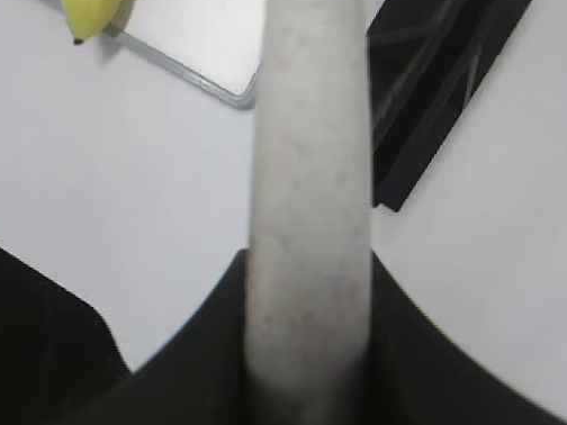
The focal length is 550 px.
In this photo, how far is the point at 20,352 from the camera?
398 millimetres

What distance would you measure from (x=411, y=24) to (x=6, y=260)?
0.309 metres

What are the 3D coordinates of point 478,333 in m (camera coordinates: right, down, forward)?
(0.127, 0.079, 0.361)

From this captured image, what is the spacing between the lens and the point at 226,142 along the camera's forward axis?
0.358 metres

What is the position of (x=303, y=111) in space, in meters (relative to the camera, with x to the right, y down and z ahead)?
(0.003, -0.016, 0.089)

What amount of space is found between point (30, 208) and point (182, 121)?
0.116 meters

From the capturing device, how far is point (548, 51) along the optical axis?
330 mm

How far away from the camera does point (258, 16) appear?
0.339 m

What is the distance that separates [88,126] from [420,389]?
0.337 metres

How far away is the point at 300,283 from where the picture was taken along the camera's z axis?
0.089 metres

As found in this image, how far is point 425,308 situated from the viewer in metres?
0.362

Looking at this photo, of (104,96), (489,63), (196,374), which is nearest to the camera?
(196,374)

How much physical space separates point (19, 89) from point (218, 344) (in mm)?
340

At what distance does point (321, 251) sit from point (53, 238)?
328mm

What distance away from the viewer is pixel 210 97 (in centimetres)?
35.4

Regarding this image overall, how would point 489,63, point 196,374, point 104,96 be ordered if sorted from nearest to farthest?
point 196,374 → point 489,63 → point 104,96

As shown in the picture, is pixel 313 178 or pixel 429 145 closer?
pixel 313 178

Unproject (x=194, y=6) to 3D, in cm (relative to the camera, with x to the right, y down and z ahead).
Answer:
(-5.6, -12.9, 34.2)

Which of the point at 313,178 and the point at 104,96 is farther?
the point at 104,96

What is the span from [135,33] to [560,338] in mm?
335

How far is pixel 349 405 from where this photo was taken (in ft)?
0.300

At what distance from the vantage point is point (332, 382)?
0.294ft
